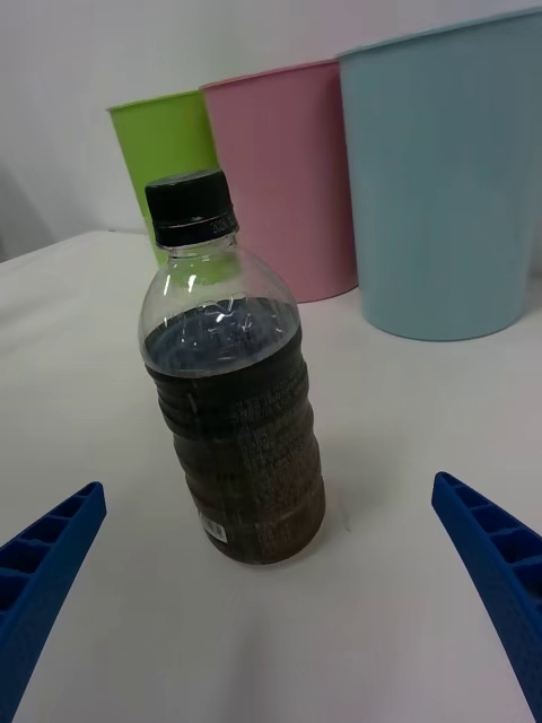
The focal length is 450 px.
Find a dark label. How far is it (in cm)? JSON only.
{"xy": [242, 475], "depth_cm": 19.1}
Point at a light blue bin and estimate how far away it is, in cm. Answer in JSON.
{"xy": [446, 182], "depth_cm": 31.0}
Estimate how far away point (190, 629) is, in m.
0.204
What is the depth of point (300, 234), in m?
0.449
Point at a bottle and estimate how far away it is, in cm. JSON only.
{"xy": [233, 372], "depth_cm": 16.5}
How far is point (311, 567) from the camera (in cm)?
22.1
